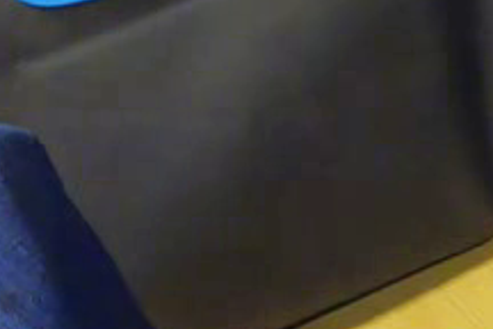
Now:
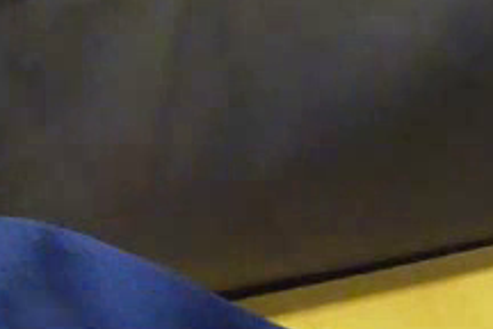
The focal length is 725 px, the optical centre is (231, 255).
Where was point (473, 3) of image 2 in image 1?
[278, 78]
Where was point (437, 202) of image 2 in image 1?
[289, 277]
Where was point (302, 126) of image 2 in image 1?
[134, 237]
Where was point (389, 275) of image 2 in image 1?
out of view
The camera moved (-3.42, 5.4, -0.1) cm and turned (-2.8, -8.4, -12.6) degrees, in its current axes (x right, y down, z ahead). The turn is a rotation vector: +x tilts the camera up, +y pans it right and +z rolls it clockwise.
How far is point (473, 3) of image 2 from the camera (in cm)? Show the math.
In image 1: (278, 78)
Lens distortion: too large to triangulate
Depth ~ 42.1 cm
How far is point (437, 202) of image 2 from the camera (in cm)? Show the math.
In image 1: (289, 277)
Lens distortion: too large to triangulate
Depth ~ 51.5 cm
